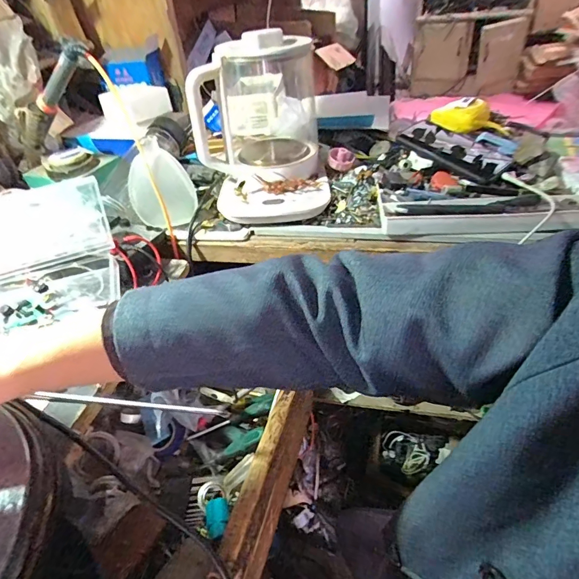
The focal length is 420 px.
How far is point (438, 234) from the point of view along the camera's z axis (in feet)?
1.802

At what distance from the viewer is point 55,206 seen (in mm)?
532

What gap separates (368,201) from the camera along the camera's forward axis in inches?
24.06

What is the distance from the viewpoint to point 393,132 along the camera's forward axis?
2.347ft

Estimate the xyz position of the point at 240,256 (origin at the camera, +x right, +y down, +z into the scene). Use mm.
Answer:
(-72, -48, 615)

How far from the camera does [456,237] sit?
547 millimetres

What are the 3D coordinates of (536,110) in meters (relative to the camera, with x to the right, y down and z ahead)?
(1.334, -0.966, 2.255)

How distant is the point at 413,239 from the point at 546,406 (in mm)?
358

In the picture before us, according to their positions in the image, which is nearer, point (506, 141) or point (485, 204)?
point (485, 204)

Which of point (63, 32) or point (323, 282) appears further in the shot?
point (63, 32)

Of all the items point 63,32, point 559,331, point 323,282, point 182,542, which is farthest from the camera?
point 63,32

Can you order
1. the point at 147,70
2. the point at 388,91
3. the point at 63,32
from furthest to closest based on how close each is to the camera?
the point at 388,91 > the point at 147,70 > the point at 63,32

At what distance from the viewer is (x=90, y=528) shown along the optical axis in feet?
1.549

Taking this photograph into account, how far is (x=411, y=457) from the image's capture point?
91.7 centimetres

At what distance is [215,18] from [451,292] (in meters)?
1.852

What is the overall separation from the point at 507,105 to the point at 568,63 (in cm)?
38.4

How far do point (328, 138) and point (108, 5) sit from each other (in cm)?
64.8

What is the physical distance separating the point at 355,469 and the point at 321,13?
1983mm

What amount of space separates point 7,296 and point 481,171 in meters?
0.636

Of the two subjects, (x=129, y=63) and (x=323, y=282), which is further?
(x=129, y=63)

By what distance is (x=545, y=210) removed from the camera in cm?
53.1

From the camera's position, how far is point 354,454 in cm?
105.3

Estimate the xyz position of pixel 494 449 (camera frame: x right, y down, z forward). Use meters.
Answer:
(0.123, 0.096, 0.251)
